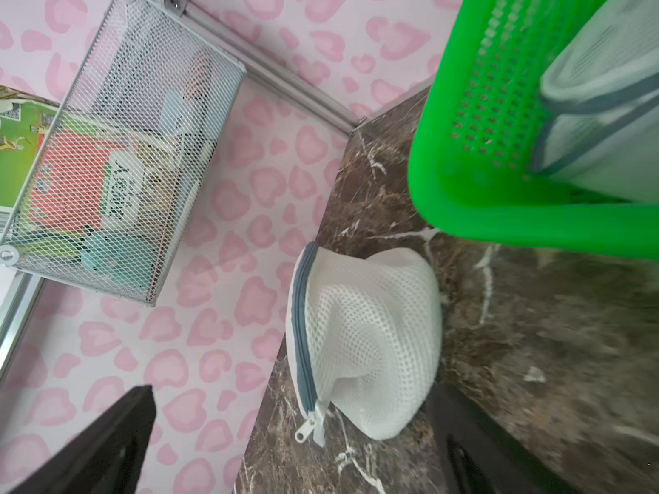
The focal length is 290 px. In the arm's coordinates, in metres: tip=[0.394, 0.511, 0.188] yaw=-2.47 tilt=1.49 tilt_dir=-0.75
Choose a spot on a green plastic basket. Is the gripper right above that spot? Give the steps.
Green plastic basket: at (479, 195)
Spot straight below the gripper: (586, 493)
Offset right in the image ≈ 0.068 m (measured parallel to the ground, though from here the point appears left of the landing spot)
Offset up in the image ≈ 0.118 m
Image right, in the arm's axes = (cos(yaw), sin(yaw)) = (cos(-2.47), sin(-2.47)) = (-0.783, -0.622)
Image up, in the arm's axes = (-sin(yaw), cos(yaw)) = (0.622, -0.783)
Move = offset right * image right + offset up * image up = 0.068 * (-0.783, -0.622) + 0.118 * (0.622, -0.783) = (0.020, -0.135) m
New position = tip + move = (0.394, 0.511) + (0.020, -0.135) = (0.414, 0.376) m
Length of the move = sqrt(0.020^2 + (-0.135)^2) = 0.136 m
Lined up (within 0.02 m)? 0.136 >= 0.02, so no
